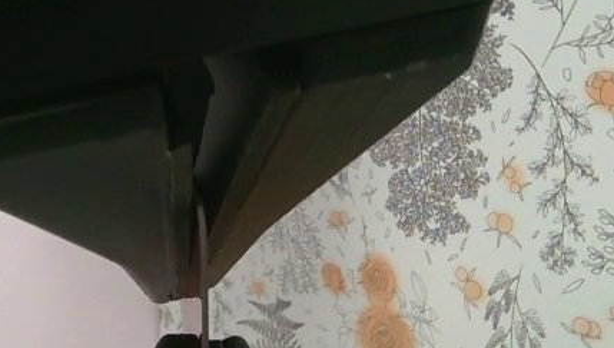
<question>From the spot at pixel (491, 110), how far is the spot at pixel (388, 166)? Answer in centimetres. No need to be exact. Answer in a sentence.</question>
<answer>Measured in 3D, the distance from the spot at pixel (491, 110) to the spot at pixel (388, 166) is 8 centimeters.</answer>
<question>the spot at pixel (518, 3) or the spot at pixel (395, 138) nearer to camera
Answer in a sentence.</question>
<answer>Depth-wise, of the spot at pixel (518, 3) and the spot at pixel (395, 138), the nearer is the spot at pixel (518, 3).</answer>
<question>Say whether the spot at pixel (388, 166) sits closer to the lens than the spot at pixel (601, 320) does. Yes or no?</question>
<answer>No</answer>
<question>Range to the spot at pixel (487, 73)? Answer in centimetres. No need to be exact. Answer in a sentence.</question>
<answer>The range from the camera to the spot at pixel (487, 73) is 39 centimeters.</answer>
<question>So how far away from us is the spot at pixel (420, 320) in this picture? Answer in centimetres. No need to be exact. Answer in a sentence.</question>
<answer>In camera coordinates, the spot at pixel (420, 320) has a depth of 43 centimeters.</answer>
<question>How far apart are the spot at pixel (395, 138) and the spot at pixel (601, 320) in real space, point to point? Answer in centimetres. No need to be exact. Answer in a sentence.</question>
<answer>The direct distance between the spot at pixel (395, 138) and the spot at pixel (601, 320) works out to 15 centimeters.</answer>
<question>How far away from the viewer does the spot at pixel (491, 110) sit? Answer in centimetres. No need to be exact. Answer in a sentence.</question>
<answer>The estimated depth of the spot at pixel (491, 110) from the camera is 39 centimeters.</answer>
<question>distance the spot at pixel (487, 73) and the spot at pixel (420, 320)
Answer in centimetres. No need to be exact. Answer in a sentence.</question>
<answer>Going straight from the spot at pixel (487, 73) to the spot at pixel (420, 320) covers 17 centimeters.</answer>
